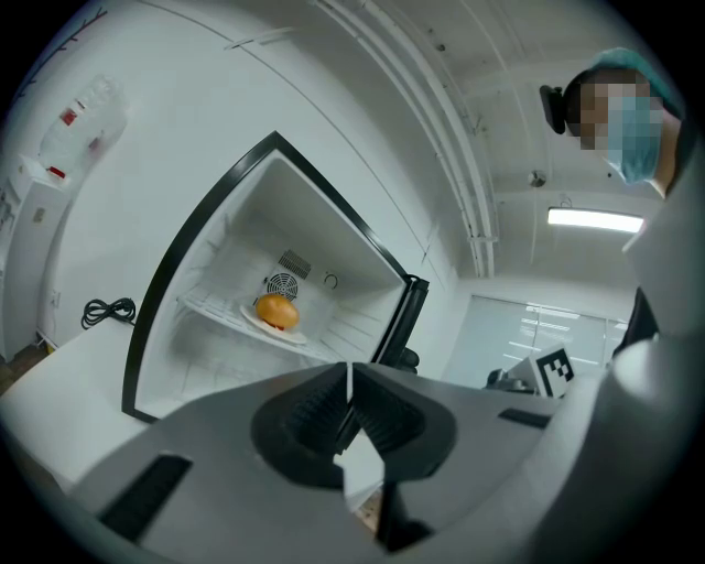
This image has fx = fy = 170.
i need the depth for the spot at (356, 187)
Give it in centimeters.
105.8 cm
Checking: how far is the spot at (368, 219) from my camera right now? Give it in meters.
1.169 m
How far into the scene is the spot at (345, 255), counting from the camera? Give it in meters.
0.383 m
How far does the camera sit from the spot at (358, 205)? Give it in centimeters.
109.2 cm
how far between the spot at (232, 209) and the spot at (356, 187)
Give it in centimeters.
104.9 cm
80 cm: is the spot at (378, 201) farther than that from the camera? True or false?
true
